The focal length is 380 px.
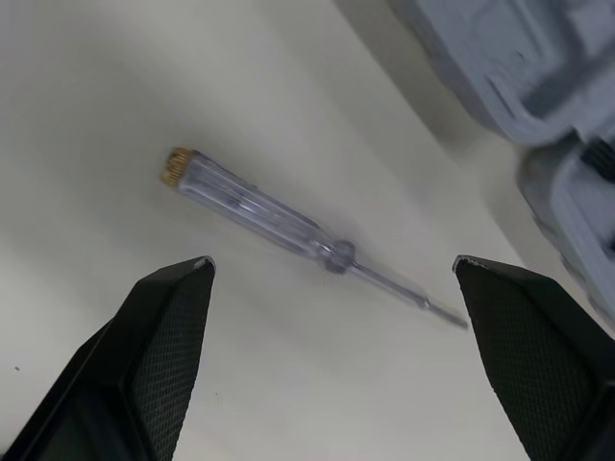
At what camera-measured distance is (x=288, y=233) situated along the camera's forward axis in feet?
0.430

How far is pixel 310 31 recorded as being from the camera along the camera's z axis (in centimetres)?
11.0

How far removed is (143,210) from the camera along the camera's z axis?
0.397 feet

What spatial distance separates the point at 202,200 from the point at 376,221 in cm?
6.0

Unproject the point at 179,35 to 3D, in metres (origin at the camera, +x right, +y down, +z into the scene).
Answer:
(-0.037, -0.057, 0.106)

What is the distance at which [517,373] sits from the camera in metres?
0.074

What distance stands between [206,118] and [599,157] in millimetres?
121

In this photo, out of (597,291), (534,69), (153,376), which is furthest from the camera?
(597,291)

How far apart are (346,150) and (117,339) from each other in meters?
0.089

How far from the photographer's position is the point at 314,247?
13.4cm

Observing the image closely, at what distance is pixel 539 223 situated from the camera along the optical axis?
0.460 feet

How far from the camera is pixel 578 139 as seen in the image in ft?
0.362

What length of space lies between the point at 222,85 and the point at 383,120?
52 millimetres

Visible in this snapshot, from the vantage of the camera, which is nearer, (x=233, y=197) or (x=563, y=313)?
(x=563, y=313)

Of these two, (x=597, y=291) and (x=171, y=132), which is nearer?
(x=171, y=132)

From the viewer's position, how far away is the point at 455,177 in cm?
13.1

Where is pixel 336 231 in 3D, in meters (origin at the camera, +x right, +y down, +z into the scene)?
(0.010, -0.001, 0.133)

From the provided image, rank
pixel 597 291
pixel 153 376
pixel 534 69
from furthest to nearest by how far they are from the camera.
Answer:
pixel 597 291 > pixel 534 69 > pixel 153 376

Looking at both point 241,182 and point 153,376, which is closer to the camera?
point 153,376

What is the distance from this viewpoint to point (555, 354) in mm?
63

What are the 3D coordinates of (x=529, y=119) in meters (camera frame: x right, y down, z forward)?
(0.063, -0.032, 0.106)

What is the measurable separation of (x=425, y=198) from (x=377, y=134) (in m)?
0.029

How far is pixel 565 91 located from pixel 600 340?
0.252 ft
